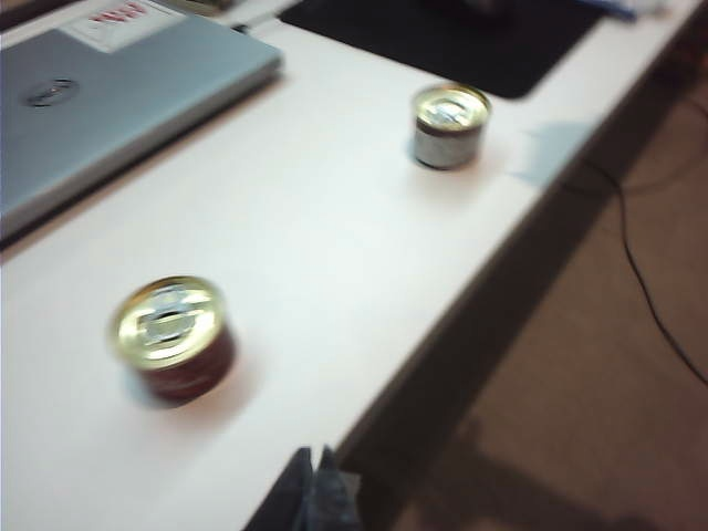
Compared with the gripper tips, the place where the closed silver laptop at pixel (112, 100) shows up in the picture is higher.
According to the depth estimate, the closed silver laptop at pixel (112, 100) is 16 inches from the camera.
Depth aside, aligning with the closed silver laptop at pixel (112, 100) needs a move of 8 inches to the left and 0 inches up.
